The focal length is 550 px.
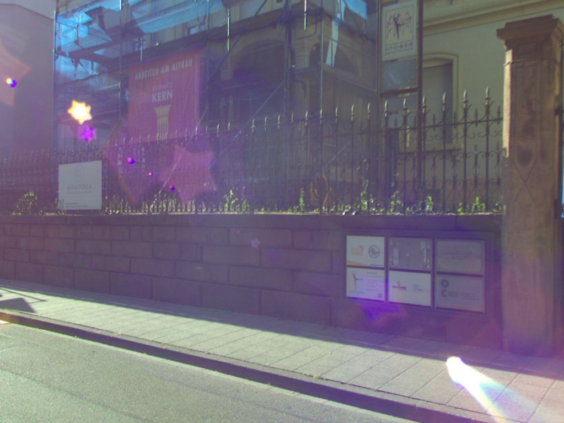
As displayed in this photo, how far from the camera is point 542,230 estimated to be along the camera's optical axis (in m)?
6.09

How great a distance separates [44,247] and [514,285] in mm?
9345

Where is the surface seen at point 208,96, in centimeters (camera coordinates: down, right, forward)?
(-247, -166, 1209)

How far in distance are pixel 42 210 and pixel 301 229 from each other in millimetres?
6997

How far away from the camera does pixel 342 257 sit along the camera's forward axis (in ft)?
24.3

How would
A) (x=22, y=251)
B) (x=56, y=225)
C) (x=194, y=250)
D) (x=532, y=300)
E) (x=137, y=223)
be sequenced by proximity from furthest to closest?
(x=22, y=251), (x=56, y=225), (x=137, y=223), (x=194, y=250), (x=532, y=300)

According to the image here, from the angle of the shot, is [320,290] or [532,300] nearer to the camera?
[532,300]

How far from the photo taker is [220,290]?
8.61m

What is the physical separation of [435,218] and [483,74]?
22.8ft

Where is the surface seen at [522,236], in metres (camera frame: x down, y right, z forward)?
(0.25, 2.50, 6.16)

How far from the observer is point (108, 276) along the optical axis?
33.6ft

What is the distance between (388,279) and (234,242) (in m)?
2.52

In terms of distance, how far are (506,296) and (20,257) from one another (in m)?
10.3

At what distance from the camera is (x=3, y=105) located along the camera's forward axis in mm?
25101

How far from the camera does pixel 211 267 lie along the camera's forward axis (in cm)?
873

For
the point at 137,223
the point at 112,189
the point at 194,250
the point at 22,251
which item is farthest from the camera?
the point at 22,251

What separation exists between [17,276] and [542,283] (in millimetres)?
10690

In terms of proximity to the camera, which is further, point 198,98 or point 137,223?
point 198,98

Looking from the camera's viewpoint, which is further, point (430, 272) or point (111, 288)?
point (111, 288)

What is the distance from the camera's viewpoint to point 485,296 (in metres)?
6.40

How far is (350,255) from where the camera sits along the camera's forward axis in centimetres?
728

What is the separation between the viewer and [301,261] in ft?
25.5

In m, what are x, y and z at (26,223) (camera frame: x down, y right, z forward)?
(0.26, -5.86, 11.99)
